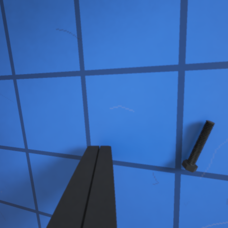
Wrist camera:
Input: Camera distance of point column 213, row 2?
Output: 2.4 in
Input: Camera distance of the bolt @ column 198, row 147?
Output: 2.8 in
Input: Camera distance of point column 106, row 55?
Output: 3.3 in
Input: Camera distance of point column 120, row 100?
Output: 3.4 in
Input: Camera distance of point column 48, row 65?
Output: 3.9 in
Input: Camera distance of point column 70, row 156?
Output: 4.2 in
